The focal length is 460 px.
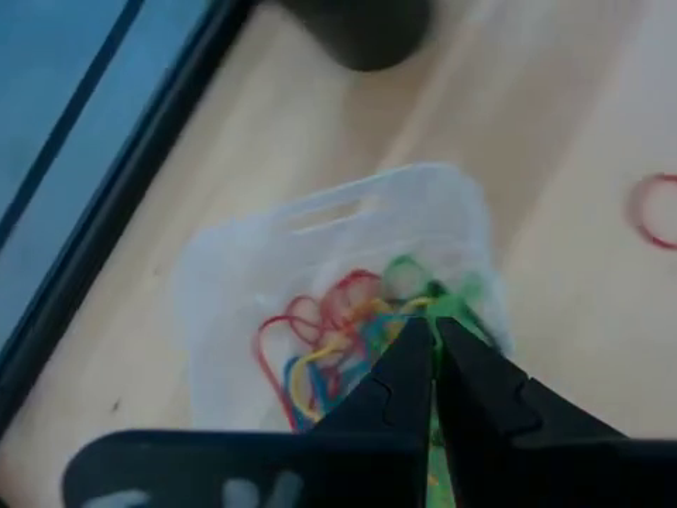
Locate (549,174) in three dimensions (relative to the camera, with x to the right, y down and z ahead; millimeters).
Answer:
(118, -45, 247)

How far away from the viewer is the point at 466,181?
26.1cm

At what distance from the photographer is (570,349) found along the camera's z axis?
22.5cm

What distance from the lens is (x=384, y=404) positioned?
0.06 meters

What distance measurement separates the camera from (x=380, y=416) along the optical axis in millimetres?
61

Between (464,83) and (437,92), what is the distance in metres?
0.02

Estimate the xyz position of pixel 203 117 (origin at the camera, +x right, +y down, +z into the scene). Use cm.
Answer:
(-9.3, -9.5, 32.8)

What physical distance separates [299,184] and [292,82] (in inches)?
2.90

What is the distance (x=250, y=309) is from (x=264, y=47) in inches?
7.20

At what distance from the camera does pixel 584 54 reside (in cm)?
25.4

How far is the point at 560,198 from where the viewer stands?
24.2cm

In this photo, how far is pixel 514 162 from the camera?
25.4cm

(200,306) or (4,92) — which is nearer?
(200,306)

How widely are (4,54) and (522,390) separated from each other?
5.077 feet

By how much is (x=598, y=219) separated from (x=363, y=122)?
0.15 m

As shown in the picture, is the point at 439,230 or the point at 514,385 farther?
the point at 439,230

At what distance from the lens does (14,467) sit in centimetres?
31.5

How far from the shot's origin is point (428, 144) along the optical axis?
27.3 cm

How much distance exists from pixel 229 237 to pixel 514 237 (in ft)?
0.58

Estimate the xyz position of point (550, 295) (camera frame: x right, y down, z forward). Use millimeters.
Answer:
(113, 22, 234)

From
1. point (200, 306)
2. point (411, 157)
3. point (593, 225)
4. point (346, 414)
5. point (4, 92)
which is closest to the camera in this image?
point (346, 414)

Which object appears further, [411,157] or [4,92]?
[4,92]

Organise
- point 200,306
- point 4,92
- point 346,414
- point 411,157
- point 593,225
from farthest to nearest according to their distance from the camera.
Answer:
1. point 4,92
2. point 200,306
3. point 411,157
4. point 593,225
5. point 346,414
